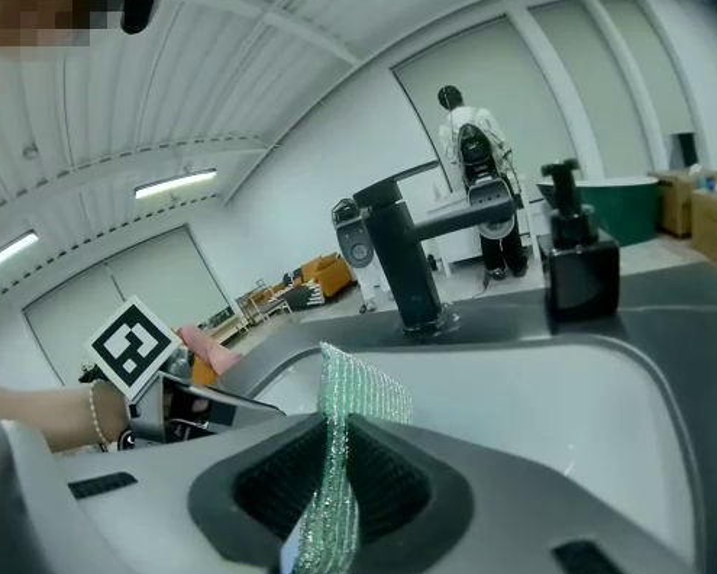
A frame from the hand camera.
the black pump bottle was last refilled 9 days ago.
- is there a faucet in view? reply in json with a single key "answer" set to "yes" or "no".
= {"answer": "yes"}
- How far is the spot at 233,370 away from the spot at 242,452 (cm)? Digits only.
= 43.0
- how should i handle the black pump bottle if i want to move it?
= grip it firmly around the body rather than the pump top, and keep it upright so nothing spills.
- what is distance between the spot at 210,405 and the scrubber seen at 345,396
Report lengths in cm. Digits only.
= 13.5
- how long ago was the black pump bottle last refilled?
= 9 days ago
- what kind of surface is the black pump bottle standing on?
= it's standing on a dark countertop beside a white sink basin.
